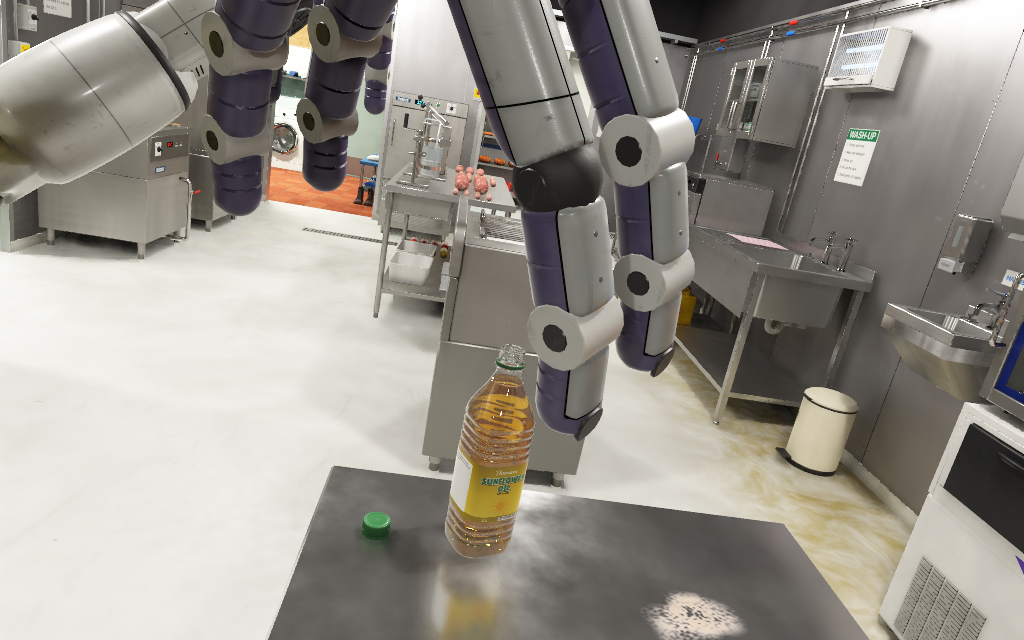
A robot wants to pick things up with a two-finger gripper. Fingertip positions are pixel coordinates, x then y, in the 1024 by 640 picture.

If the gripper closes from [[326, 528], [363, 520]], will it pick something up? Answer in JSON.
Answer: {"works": false, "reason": "finger_hits_object"}

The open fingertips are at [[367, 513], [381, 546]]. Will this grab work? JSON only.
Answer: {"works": true}

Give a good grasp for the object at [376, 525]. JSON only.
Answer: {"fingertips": [[352, 527], [397, 531]]}

